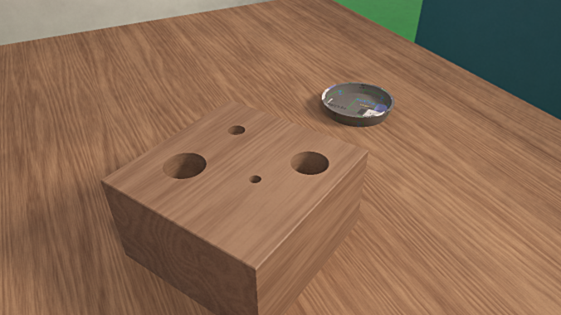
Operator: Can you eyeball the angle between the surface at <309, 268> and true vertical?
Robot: Around 0°
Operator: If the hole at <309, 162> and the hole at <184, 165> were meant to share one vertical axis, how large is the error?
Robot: Around 7 cm
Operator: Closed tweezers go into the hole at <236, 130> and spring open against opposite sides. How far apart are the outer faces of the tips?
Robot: Around 1 cm
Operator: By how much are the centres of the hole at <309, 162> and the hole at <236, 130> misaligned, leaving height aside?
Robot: Around 5 cm
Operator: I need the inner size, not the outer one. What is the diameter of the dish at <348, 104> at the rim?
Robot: Around 6 cm
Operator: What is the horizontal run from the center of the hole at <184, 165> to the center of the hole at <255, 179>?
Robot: Around 4 cm
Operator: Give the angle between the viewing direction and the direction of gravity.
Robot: Around 54°
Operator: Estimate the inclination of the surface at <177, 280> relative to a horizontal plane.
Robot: Around 90°
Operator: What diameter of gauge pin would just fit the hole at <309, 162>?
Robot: Around 2 cm
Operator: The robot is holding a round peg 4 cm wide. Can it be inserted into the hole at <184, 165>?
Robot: No
